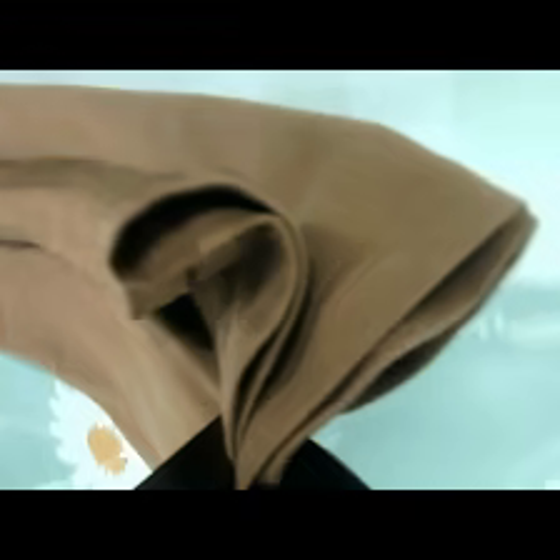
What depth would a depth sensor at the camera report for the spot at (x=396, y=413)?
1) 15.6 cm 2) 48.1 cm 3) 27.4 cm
3
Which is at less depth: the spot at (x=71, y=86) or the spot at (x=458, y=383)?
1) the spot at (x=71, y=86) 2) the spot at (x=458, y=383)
2
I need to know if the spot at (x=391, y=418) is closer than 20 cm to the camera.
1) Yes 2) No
2
